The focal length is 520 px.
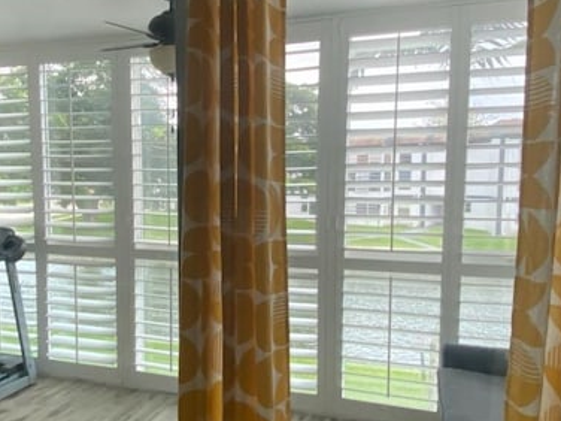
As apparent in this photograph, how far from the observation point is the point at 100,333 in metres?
3.36

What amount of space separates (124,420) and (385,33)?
8.63ft

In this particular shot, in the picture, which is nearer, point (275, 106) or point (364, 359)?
point (275, 106)

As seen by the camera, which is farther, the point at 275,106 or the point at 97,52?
the point at 97,52

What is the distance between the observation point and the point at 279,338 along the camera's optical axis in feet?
4.34

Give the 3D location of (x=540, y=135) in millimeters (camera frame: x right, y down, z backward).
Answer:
(500, -144, -1102)

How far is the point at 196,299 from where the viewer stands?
1.28 metres

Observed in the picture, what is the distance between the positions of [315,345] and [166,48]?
182 centimetres

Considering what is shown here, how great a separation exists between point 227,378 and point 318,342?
1.80 metres

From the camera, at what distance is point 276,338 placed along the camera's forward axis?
1.31 m

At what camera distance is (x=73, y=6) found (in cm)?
272

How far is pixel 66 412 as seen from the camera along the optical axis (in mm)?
3014

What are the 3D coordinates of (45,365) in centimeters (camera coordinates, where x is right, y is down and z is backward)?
(-169, 111, -352)

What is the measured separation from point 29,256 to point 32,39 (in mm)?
1477

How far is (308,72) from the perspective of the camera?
3.01m

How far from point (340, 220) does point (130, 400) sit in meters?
1.75

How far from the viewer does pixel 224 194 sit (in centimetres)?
129

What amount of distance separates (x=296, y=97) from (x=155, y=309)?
1563 mm

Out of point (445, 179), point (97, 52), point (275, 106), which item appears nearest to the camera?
point (275, 106)

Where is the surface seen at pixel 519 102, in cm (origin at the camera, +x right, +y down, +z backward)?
(115, -52, -275)

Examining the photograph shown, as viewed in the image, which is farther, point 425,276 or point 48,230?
point 48,230

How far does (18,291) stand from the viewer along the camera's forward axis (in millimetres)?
3431

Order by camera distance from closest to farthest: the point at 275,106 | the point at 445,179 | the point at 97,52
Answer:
the point at 275,106 < the point at 445,179 < the point at 97,52
